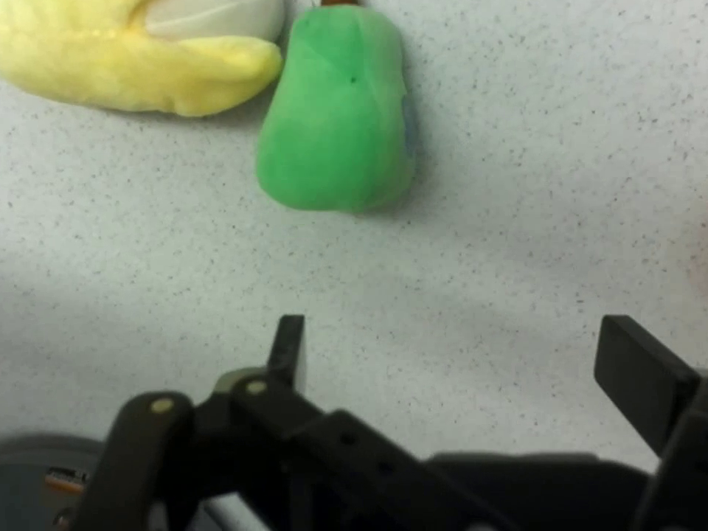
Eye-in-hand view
point (690, 220) depth (from camera):
10.1 inches
point (278, 30) range from camera:
8.8 inches
point (610, 473) camera distance:
3.7 inches
camera range gap point (22, 161) over point (292, 458):
7.7 inches
closest to lens, point (246, 48) or point (35, 177):
point (246, 48)
point (246, 48) distance from point (278, 30):
1.1 inches
spatial distance point (35, 177) to point (690, 220):
13.2 inches
point (22, 161) → point (610, 473) length:
12.2 inches
